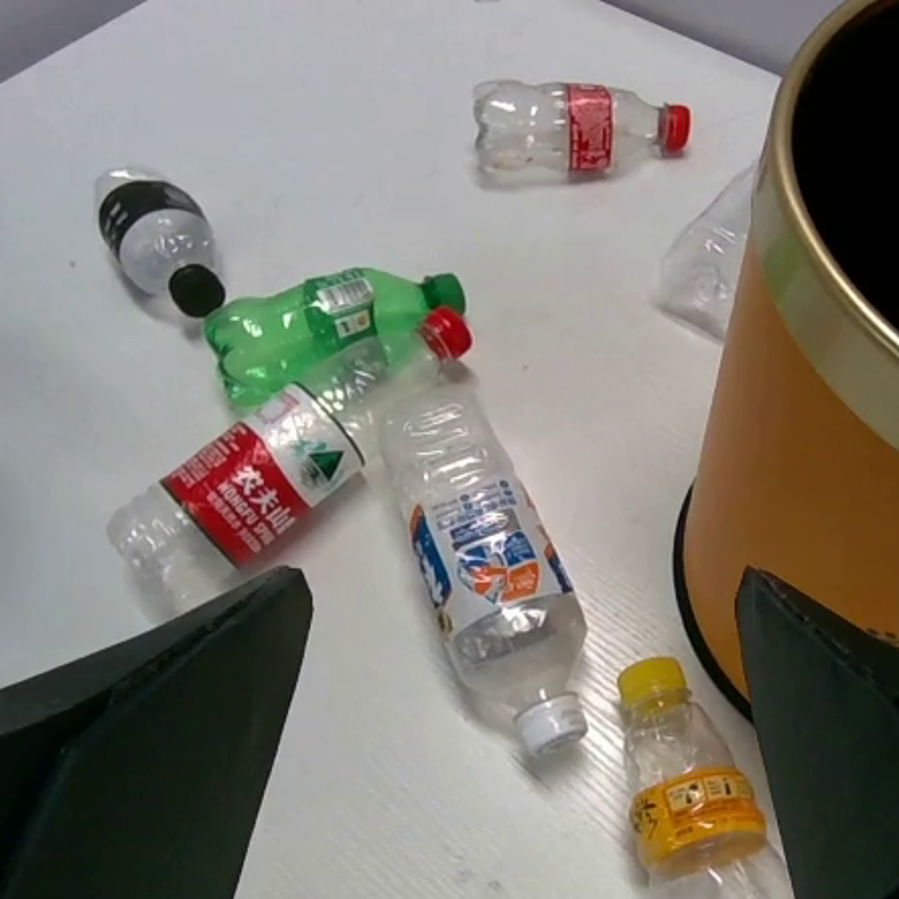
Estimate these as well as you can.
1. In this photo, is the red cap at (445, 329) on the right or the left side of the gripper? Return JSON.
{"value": "left"}
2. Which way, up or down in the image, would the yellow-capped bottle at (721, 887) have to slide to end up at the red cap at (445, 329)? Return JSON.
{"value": "up"}
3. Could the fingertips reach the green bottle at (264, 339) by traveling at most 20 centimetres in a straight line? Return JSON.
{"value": false}
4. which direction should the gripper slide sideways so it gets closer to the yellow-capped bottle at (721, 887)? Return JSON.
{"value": "right"}
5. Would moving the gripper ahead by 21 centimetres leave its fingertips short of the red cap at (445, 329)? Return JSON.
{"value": true}
